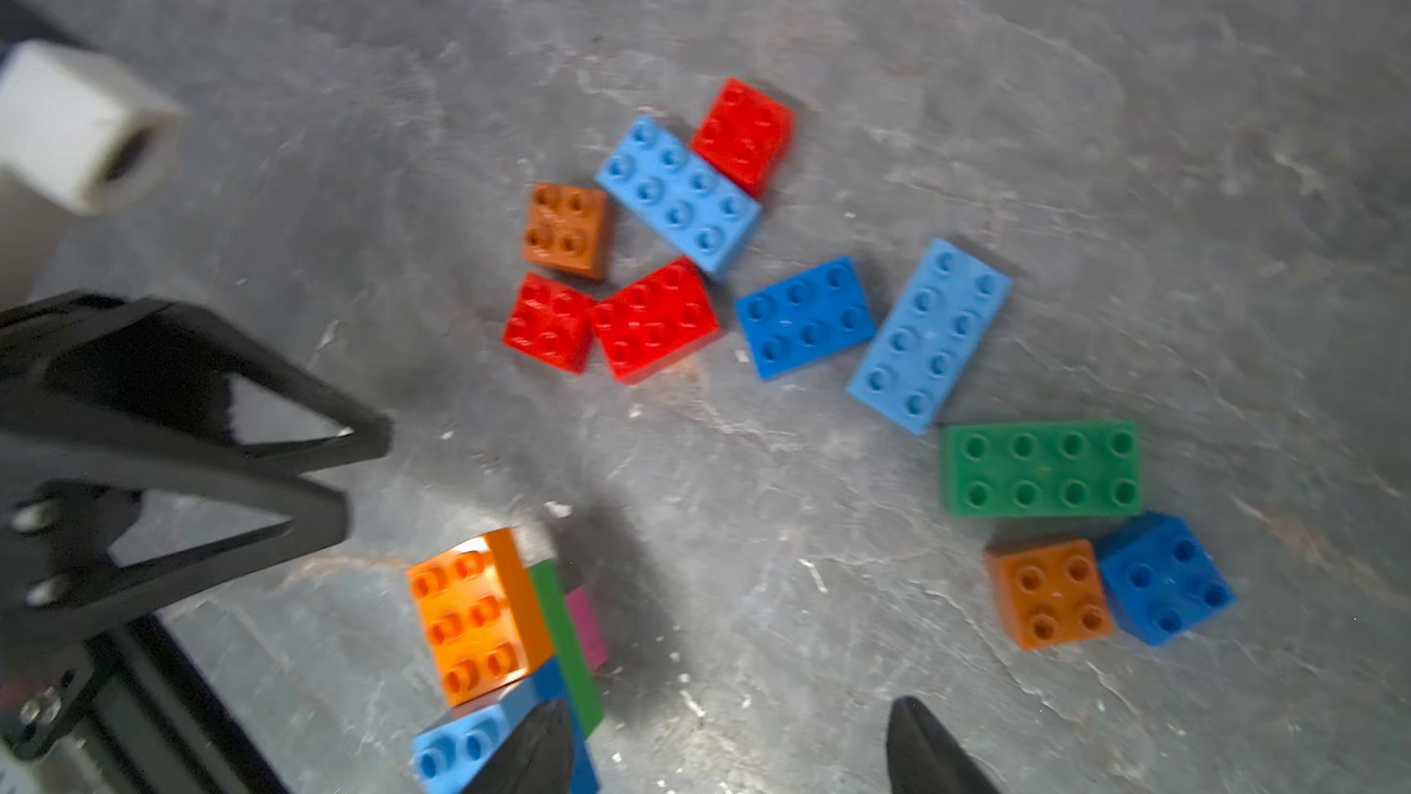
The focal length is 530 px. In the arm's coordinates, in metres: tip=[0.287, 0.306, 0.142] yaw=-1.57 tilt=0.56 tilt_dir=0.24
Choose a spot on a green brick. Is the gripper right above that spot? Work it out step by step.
Green brick: pixel (1045, 468)
Spot straight below the gripper: (774, 578)
Error right in the image: about 0.099 m
Error up in the image: about 0.043 m
Image right, in the arm's axes = (cos(yaw), sin(yaw)) = (cos(-1.57), sin(-1.57)) = (0.001, -1.000)
Image up, in the arm's axes = (-sin(yaw), cos(yaw)) = (1.000, 0.001)
Move = error right * image right + error up * image up = 0.099 * (0.001, -1.000) + 0.043 * (1.000, 0.001) = (0.043, -0.099) m
Goal = tip + move = (0.287, 0.306) + (0.043, -0.099) = (0.330, 0.207) m
Distance to move = sqrt(0.043^2 + (-0.099)^2) = 0.108 m
Lined up (within 0.02 m)? 0.108 >= 0.02, so no
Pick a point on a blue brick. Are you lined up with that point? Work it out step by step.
Blue brick: pixel (940, 319)
Spot straight below the gripper: (774, 578)
Error right in the image: about 0.063 m
Error up in the image: about 0.095 m
Image right, in the arm's axes = (cos(yaw), sin(yaw)) = (cos(-1.57), sin(-1.57)) = (0.001, -1.000)
Image up, in the arm's axes = (-sin(yaw), cos(yaw)) = (1.000, 0.001)
Move = error right * image right + error up * image up = 0.063 * (0.001, -1.000) + 0.095 * (1.000, 0.001) = (0.095, -0.063) m
Goal = tip + move = (0.287, 0.306) + (0.095, -0.063) = (0.382, 0.243) m
Distance to move = sqrt(0.095^2 + (-0.063)^2) = 0.114 m
Lined up (within 0.02 m)? 0.114 >= 0.02, so no
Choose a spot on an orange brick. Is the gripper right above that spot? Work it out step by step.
Orange brick: pixel (474, 591)
Spot straight below the gripper: (774, 578)
Error right in the image: about -0.101 m
Error up in the image: about 0.002 m
Image right, in the arm's axes = (cos(yaw), sin(yaw)) = (cos(-1.57), sin(-1.57)) = (0.001, -1.000)
Image up, in the arm's axes = (-sin(yaw), cos(yaw)) = (1.000, 0.001)
Move = error right * image right + error up * image up = -0.101 * (0.001, -1.000) + 0.002 * (1.000, 0.001) = (0.002, 0.101) m
Goal = tip + move = (0.287, 0.306) + (0.002, 0.101) = (0.289, 0.407) m
Distance to move = sqrt(0.002^2 + 0.101^2) = 0.101 m
Lined up (within 0.02 m)? 0.101 >= 0.02, so no
